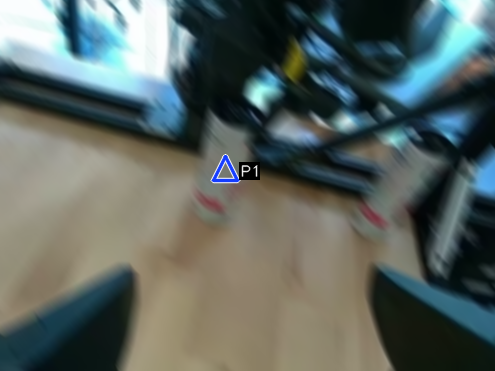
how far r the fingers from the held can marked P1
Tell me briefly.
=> About 32.6 cm from the held can marked P1.
